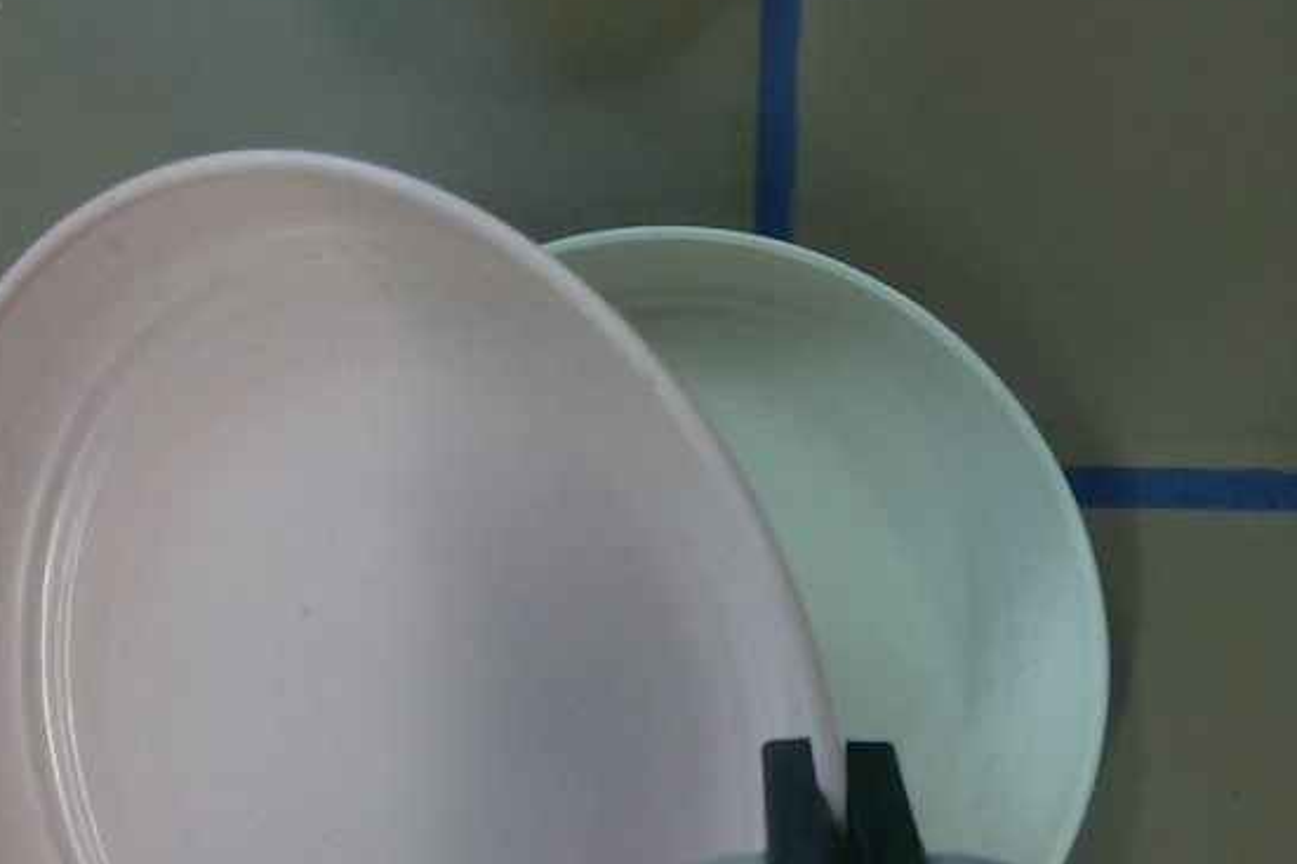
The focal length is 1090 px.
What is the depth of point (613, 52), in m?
0.273
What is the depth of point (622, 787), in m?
0.177
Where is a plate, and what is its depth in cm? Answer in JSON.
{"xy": [916, 502], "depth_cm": 25.2}
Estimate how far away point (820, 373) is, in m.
0.252
